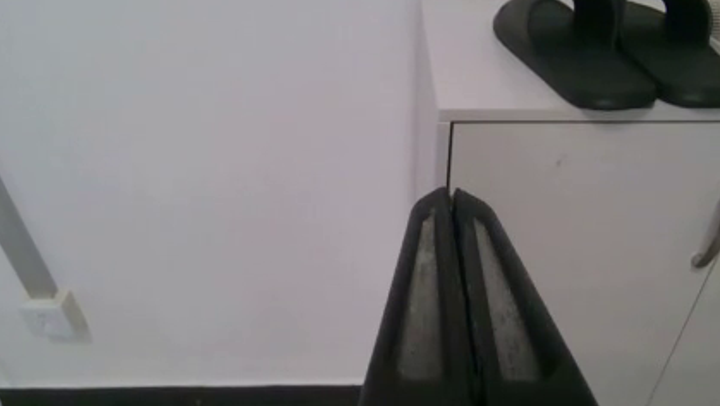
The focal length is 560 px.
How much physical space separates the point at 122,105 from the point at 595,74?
19.60 inches

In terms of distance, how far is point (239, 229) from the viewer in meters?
0.728

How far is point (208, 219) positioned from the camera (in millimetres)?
720

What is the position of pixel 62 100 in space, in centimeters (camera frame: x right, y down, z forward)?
(-32.1, -11.0, 63.6)

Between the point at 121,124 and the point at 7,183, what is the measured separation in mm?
172

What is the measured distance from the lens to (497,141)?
358mm

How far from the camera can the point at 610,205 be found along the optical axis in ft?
1.280

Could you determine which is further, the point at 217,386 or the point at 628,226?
the point at 217,386

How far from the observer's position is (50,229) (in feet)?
2.414

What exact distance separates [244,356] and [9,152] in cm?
41.8

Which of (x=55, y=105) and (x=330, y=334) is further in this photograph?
(x=330, y=334)

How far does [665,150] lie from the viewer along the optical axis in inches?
14.32

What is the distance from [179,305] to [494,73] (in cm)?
59.4

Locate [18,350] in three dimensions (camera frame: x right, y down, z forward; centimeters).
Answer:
(-51.5, 22.3, 86.8)

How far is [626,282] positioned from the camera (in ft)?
1.431

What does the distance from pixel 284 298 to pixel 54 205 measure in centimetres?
30.9

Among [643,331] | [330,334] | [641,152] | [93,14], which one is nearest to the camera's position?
[641,152]

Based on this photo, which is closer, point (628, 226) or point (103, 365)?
point (628, 226)

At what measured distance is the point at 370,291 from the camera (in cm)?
78.2

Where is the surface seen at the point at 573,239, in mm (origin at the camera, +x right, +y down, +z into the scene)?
(160, 28, 408)

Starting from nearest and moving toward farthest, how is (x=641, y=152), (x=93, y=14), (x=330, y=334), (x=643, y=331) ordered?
(x=641, y=152), (x=643, y=331), (x=93, y=14), (x=330, y=334)

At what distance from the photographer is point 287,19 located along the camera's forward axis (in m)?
0.581

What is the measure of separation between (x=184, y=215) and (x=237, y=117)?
158mm
